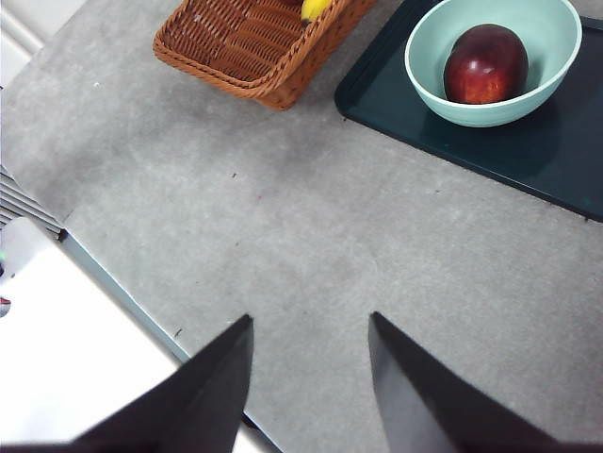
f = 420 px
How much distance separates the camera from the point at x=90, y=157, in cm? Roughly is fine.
I'd estimate 51 centimetres.
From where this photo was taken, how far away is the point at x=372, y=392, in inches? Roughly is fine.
It's about 12 inches away.
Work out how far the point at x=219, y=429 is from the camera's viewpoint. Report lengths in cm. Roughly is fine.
9 centimetres from the camera.
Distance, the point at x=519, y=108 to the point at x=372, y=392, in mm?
Around 220 millimetres, point to point.
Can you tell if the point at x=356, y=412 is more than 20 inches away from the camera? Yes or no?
No.
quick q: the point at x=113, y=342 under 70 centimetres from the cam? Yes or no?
Yes.
